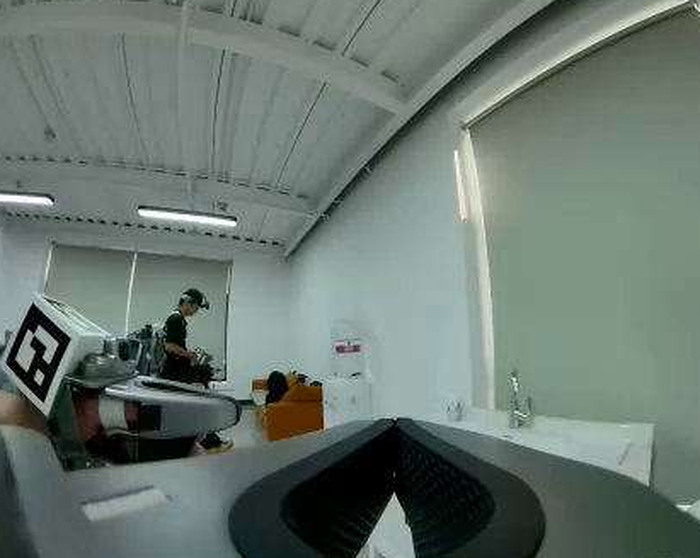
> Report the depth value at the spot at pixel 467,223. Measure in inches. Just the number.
50.4
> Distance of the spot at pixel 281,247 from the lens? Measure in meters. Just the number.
4.807
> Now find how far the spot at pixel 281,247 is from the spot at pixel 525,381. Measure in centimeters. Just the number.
450.0
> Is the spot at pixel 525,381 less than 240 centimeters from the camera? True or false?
true
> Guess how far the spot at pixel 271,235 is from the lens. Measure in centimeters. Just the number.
438.3
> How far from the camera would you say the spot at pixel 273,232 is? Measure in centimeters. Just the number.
425.9
